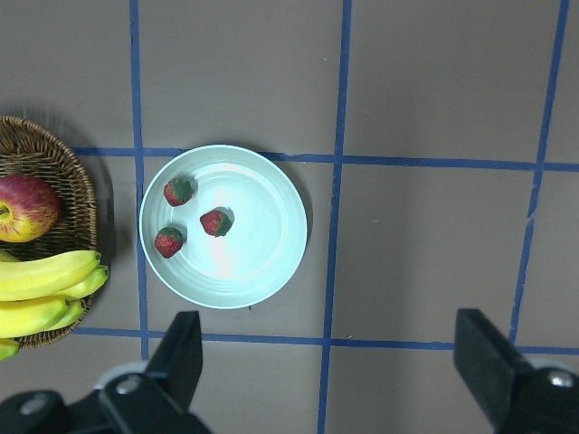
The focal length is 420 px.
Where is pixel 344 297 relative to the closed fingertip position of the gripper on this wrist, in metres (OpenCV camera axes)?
(0.048, 0.064, 0.374)

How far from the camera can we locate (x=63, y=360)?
1.826 feet

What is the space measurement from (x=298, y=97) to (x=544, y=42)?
0.918 feet

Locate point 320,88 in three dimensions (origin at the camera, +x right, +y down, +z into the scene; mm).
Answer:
(27, -146, 484)

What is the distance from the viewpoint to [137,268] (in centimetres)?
53.0

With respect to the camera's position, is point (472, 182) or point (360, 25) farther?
point (472, 182)

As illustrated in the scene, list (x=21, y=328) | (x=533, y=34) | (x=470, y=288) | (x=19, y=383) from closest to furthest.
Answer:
(x=21, y=328)
(x=533, y=34)
(x=470, y=288)
(x=19, y=383)

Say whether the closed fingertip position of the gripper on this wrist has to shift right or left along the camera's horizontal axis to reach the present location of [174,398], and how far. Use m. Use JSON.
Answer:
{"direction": "left", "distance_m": 0.044}

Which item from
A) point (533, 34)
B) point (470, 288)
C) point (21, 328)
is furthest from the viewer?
point (470, 288)

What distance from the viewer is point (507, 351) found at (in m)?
0.11

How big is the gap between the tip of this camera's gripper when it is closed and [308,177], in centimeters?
35.5

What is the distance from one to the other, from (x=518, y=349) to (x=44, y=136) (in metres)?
0.63

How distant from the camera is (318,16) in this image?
46.8cm

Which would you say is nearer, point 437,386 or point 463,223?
point 463,223

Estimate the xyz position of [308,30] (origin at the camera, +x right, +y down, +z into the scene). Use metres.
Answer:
(0.013, -0.207, 0.471)

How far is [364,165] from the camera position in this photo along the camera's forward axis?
501mm

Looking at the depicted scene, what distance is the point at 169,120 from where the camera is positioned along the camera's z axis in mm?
494

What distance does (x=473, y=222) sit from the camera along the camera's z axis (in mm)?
512

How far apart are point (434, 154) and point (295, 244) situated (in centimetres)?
19.5

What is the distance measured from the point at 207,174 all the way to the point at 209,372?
26.2 cm

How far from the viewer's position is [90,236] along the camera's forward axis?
0.48m

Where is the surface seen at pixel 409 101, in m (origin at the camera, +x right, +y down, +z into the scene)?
(0.129, -0.131, 0.485)

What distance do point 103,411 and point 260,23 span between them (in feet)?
1.50

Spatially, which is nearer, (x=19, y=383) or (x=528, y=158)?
(x=528, y=158)

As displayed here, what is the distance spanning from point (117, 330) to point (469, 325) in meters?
0.52

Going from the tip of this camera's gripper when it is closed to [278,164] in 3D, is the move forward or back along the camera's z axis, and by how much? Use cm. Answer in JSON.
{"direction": "forward", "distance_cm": 34.3}

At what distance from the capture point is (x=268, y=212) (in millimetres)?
507
